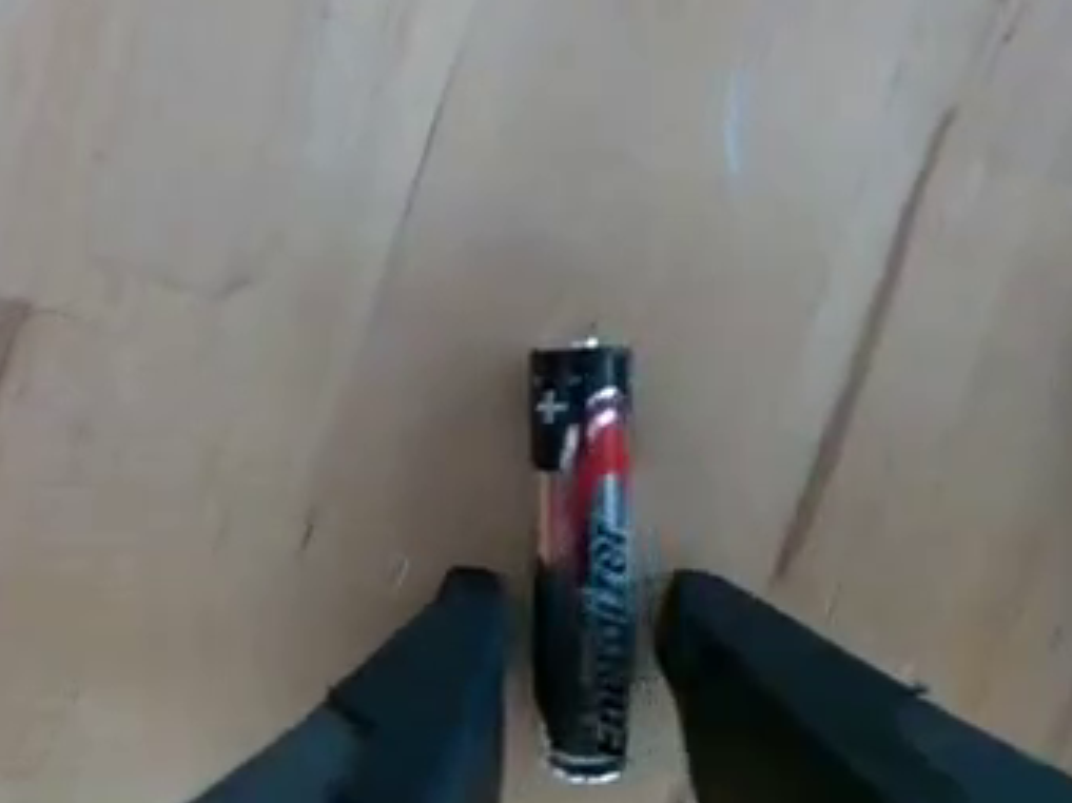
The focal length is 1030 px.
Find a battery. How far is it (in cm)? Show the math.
Pixel: (583, 583)
Edges: (580, 343), (585, 782)
Apparent span = sqrt((585 - 580)**2 + (782 - 343)**2) = 439 px
Actual span ~ 4.2 cm
Distance = focal length * actual span / apparent span = 1030 * 4.2 / 439 = 9.9 cm
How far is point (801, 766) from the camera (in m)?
0.07
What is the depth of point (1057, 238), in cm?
10.5
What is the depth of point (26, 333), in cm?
9.7
